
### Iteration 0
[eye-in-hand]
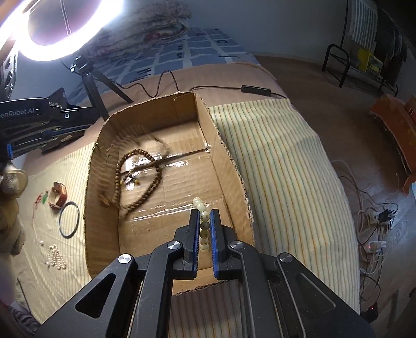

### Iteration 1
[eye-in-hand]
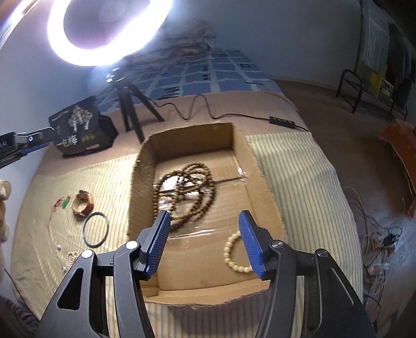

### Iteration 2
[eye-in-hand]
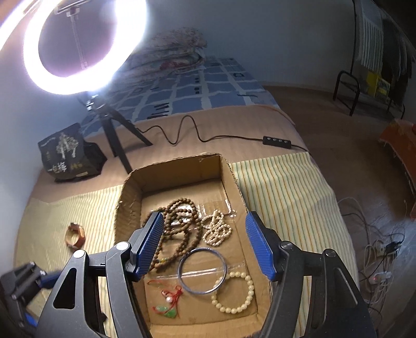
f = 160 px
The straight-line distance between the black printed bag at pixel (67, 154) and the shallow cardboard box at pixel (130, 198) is 10 inches.
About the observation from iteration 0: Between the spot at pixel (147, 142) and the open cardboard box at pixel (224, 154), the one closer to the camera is the open cardboard box at pixel (224, 154).
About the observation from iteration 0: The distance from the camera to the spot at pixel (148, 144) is 10 inches.
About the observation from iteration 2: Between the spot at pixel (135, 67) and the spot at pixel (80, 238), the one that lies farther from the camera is the spot at pixel (135, 67).
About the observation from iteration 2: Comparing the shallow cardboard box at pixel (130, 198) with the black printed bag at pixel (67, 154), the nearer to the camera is the shallow cardboard box.
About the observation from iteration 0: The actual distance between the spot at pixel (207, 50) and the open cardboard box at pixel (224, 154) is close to 26 inches.
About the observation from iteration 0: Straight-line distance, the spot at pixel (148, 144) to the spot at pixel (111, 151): 3 inches.
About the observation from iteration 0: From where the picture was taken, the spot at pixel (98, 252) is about 5 inches away.
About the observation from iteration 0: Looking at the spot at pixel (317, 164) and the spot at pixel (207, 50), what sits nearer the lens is the spot at pixel (317, 164).
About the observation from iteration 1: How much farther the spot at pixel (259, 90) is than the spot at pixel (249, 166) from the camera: 10 inches.
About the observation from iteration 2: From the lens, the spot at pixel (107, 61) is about 7 inches away.
